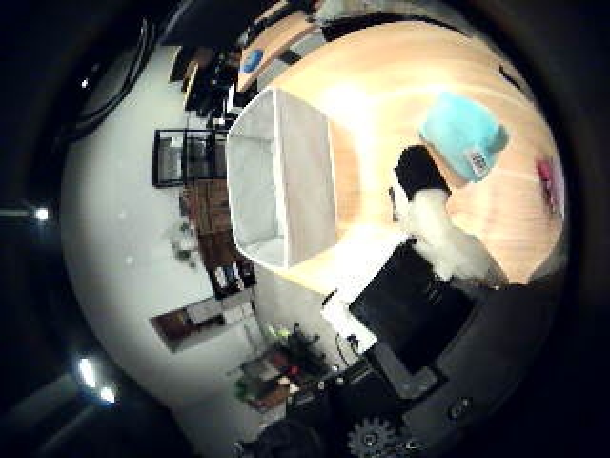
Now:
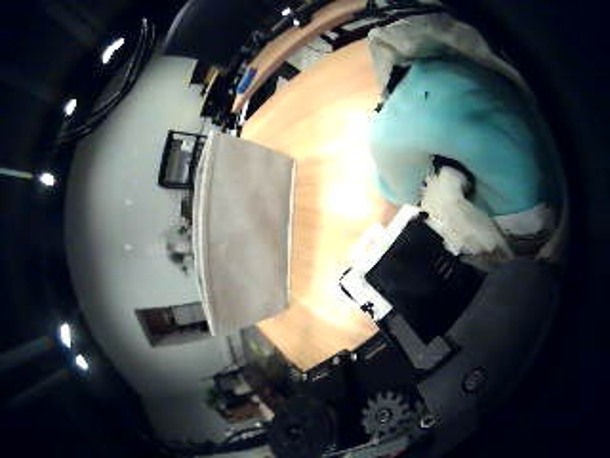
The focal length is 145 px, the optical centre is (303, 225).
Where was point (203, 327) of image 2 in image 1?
[219, 320]
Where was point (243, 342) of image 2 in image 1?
[259, 328]
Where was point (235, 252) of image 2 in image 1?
[303, 180]
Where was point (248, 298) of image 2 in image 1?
[313, 225]
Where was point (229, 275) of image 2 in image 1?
[300, 200]
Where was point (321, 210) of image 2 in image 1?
[360, 147]
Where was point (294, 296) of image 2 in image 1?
[344, 226]
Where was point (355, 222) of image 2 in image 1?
[390, 148]
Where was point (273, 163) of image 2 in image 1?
[315, 115]
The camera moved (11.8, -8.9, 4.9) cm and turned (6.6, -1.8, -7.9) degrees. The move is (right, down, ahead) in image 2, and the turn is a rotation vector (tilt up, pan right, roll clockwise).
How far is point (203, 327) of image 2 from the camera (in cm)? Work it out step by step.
Match in image 1: (219, 320)
Lens distortion: too large to triangulate
Depth by eye ~ 232.3 cm
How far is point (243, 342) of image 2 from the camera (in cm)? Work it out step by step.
Match in image 1: (259, 328)
Lens distortion: too large to triangulate
Depth by eye ~ 289.1 cm
